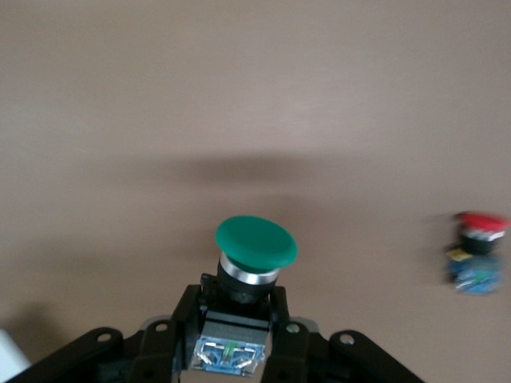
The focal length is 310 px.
more distant: the green-capped button seen at [252, 241] or the red-capped button seen at [474, 219] - the red-capped button
